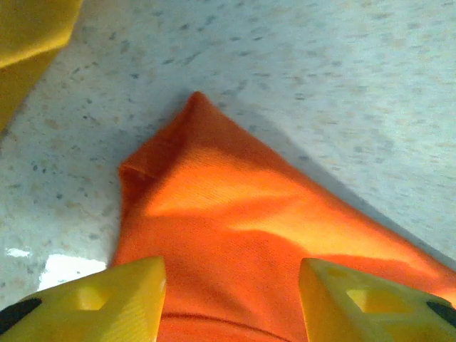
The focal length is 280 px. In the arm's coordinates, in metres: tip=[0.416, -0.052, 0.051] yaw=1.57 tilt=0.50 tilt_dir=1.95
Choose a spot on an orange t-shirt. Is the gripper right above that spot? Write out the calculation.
Orange t-shirt: at (236, 234)
Spot straight below the gripper: (195, 225)
Error right in the picture: about 0.021 m
Error up in the picture: about -0.010 m
Picture right, in the arm's axes = (cos(yaw), sin(yaw)) = (cos(1.57), sin(1.57)) = (0.001, 1.000)
Picture up, in the arm's axes = (-sin(yaw), cos(yaw)) = (-1.000, 0.001)
Move = error right * picture right + error up * picture up = 0.021 * (0.001, 1.000) + (-0.010) * (-1.000, 0.001) = (0.010, 0.021) m
New position = tip + move = (0.416, -0.052) + (0.010, 0.021) = (0.426, -0.031) m
Distance to move = sqrt(0.010^2 + 0.021^2) = 0.023 m
Lined up (within 0.02 m)? 0.023 >= 0.02, so no
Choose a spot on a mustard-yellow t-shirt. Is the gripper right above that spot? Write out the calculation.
Mustard-yellow t-shirt: at (29, 36)
Spot straight below the gripper: (195, 225)
Error right in the picture: about -0.048 m
Error up in the picture: about 0.073 m
Picture right, in the arm's axes = (cos(yaw), sin(yaw)) = (cos(1.57), sin(1.57)) = (0.001, 1.000)
Picture up, in the arm's axes = (-sin(yaw), cos(yaw)) = (-1.000, 0.001)
Move = error right * picture right + error up * picture up = -0.048 * (0.001, 1.000) + 0.073 * (-1.000, 0.001) = (-0.073, -0.048) m
New position = tip + move = (0.416, -0.052) + (-0.073, -0.048) = (0.343, -0.100) m
Distance to move = sqrt((-0.073)^2 + (-0.048)^2) = 0.087 m
Lined up (within 0.02 m)? 0.087 >= 0.02, so no
